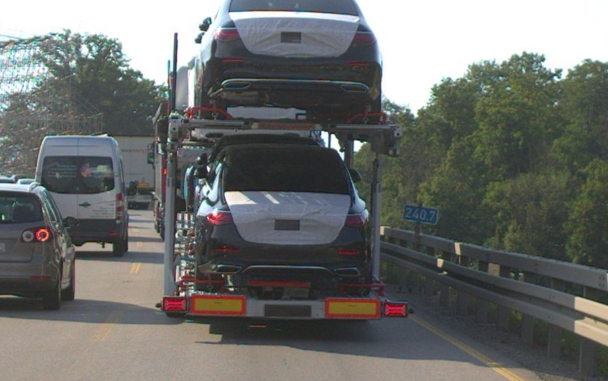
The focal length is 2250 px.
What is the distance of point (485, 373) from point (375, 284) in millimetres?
4116

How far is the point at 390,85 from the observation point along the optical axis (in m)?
22.6

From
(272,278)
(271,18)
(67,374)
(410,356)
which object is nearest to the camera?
(67,374)

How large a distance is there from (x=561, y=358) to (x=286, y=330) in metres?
3.93

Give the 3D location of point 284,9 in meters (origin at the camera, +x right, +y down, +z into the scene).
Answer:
(-0.19, -1.82, 22.85)

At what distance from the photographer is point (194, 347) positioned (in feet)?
72.3

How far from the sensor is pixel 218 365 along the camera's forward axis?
762 inches

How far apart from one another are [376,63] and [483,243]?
823 cm

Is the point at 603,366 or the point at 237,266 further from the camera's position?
the point at 237,266

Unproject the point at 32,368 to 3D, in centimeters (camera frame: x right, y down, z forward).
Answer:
(-227, 147, 1874)

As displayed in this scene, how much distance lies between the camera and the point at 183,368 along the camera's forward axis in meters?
19.0

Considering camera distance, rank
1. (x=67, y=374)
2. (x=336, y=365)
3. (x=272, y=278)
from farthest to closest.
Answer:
(x=272, y=278)
(x=336, y=365)
(x=67, y=374)

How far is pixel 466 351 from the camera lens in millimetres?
21620

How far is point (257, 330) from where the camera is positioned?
960 inches

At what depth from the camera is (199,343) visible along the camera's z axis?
21.9m

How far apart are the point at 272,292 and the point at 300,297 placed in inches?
46.5

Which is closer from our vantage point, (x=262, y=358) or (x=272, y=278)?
(x=262, y=358)

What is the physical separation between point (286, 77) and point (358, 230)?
168 centimetres

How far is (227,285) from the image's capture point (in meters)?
23.3

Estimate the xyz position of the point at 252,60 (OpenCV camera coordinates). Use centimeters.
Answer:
(-51, -128, 2238)

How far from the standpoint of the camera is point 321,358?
2029 cm

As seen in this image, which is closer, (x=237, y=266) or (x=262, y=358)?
(x=262, y=358)

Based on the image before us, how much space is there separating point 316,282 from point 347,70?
285 centimetres
